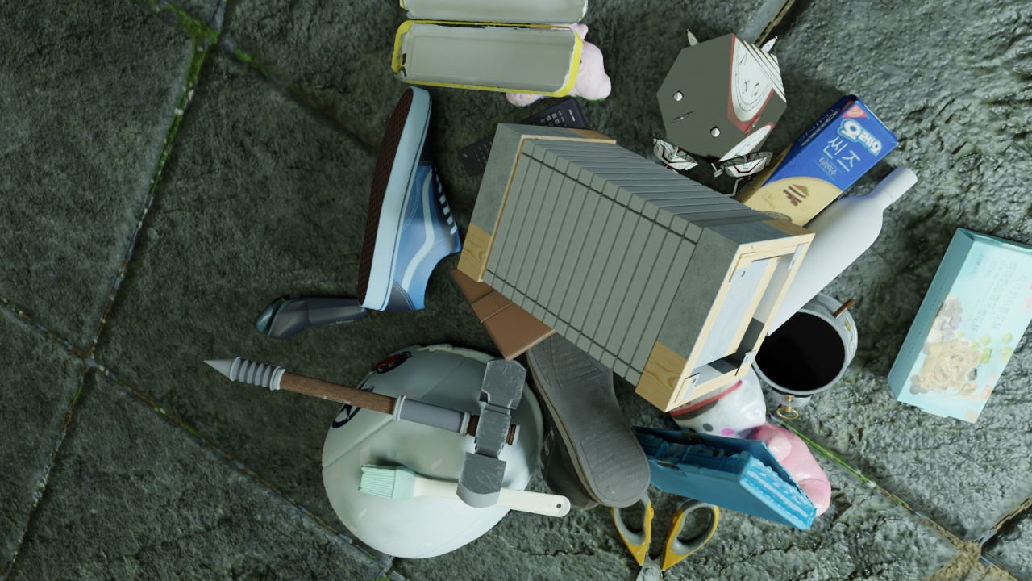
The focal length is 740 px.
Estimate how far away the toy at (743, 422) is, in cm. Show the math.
Opposite edges: (674, 409), (828, 508)
Physical span ~ 18.8 cm
Span in pixels = sqrt((828 - 674)**2 + (508 - 409)**2) = 183 px
Depth = focal length * physical span / span in pixels = 740 * 18.8 / 183 = 76.0 cm
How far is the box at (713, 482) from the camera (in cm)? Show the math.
Opposite edges: (642, 448), (806, 494)
Physical span ~ 16.9 cm
Span in pixels = sqrt((806 - 642)**2 + (494 - 448)**2) = 170 px
Depth = focal length * physical span / span in pixels = 740 * 16.9 / 170 = 73.6 cm
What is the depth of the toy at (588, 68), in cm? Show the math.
Opposite edges: (505, 92), (610, 92)
Physical span ~ 10.1 cm
Span in pixels = 610 - 505 = 105 px
Depth = focal length * physical span / span in pixels = 740 * 10.1 / 105 = 71.2 cm
